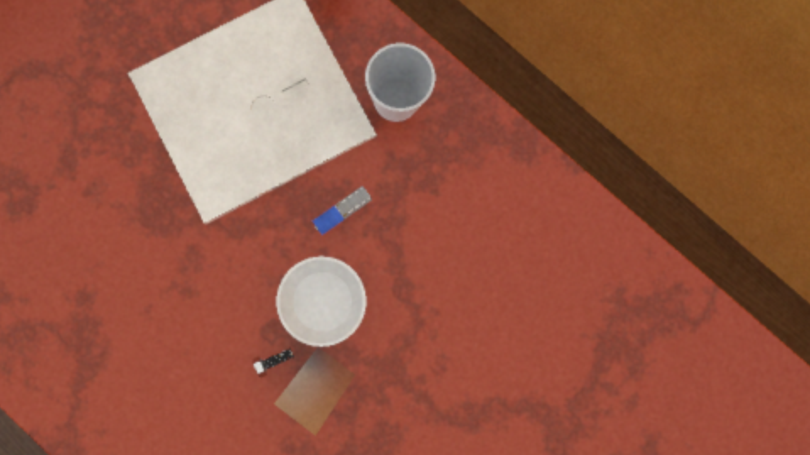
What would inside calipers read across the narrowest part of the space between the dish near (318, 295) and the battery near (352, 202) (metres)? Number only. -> 0.027
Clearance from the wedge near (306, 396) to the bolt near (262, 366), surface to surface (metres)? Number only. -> 0.013
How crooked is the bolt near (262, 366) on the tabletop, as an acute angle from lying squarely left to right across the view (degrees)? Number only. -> 24
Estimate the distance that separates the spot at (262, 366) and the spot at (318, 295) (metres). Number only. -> 0.093
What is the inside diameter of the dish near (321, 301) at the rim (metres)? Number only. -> 0.085
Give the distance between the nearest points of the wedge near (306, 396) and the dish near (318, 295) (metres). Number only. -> 0.011
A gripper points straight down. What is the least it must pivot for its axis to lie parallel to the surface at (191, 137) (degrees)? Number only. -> 90
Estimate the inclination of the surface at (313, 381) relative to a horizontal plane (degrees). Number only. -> 55
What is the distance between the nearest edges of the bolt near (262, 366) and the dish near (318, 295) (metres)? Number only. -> 0.016
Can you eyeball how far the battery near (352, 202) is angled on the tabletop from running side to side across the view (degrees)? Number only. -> 36
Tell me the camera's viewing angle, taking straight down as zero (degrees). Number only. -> 7
